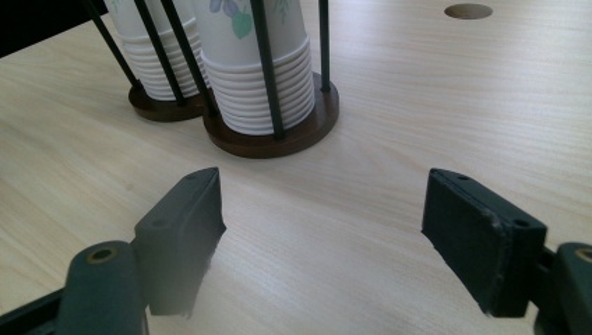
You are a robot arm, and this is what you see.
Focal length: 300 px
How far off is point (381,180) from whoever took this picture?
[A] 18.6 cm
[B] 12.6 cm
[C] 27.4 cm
A

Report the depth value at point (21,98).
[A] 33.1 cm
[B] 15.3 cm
A

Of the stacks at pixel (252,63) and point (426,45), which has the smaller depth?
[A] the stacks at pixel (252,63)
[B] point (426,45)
A

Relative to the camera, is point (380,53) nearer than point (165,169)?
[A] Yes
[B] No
B

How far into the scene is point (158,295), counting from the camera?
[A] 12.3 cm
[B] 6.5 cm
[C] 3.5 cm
B

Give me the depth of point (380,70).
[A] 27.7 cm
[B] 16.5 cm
A

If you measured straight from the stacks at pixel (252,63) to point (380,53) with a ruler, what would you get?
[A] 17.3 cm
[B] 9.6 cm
A

